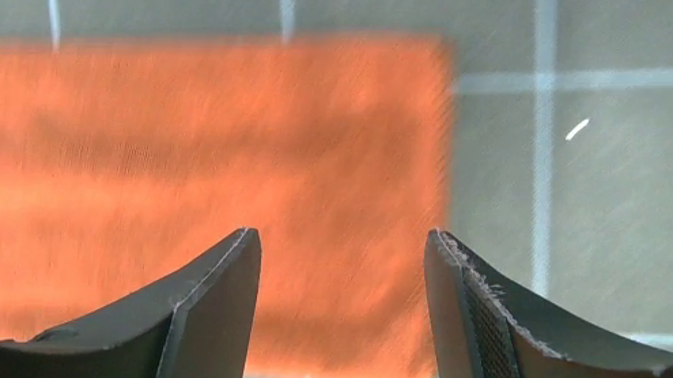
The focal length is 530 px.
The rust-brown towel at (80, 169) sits 144 mm from the gripper's fingertips.
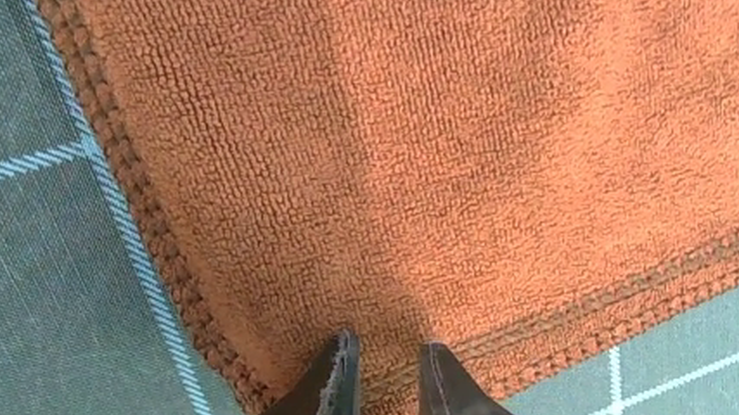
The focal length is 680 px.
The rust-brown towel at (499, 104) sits 59 mm from the gripper's fingertips.
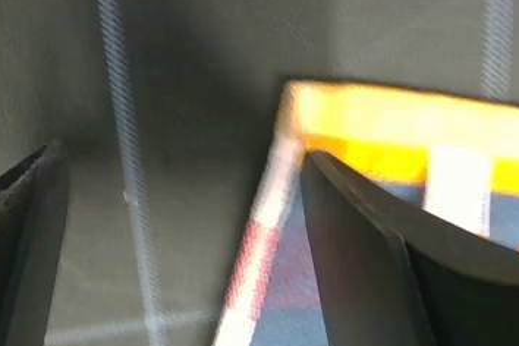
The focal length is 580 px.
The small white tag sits 81 mm from the gripper's fingertips.
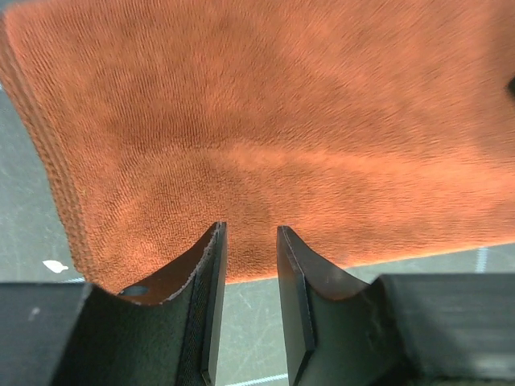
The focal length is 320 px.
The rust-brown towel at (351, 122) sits 72 mm from the gripper's fingertips.
